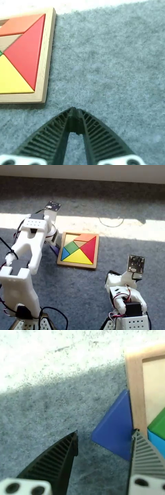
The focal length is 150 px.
- what depth is the blue triangle located at (117, 424) at
Give it in centimetres. Roughly is fine. Return JSON.
- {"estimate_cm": 12}
- quick check: the spot at (11, 482) or the spot at (52, 393) closer to cam? Return JSON.
- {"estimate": "spot at (11, 482)"}
- Distance from the blue triangle located at (117, 424) to the spot at (75, 341)? Give it in centimetres. Roughly is fine. Return JSON.
- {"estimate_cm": 7}
- Quick sanity check: the spot at (125, 398) more than 8.6 cm out from the camera? Return JSON.
- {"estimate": true}
- Looking at this photo, what's the depth of the spot at (75, 341)? Give it in centimetres. Roughly is fine. Return JSON.
- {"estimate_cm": 11}
- Looking at this photo, what's the depth of the spot at (14, 397)? Give it in centimetres. Roughly is fine. Return JSON.
- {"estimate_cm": 12}
